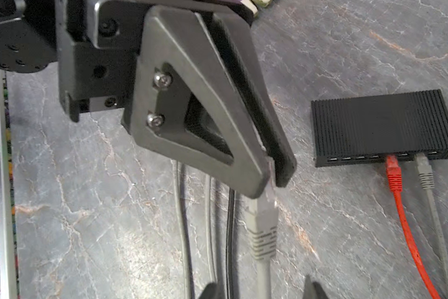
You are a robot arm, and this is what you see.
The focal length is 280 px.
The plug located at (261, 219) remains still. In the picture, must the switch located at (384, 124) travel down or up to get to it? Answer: Down
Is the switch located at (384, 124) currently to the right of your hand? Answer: Yes
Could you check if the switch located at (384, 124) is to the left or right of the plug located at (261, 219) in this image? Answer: Right
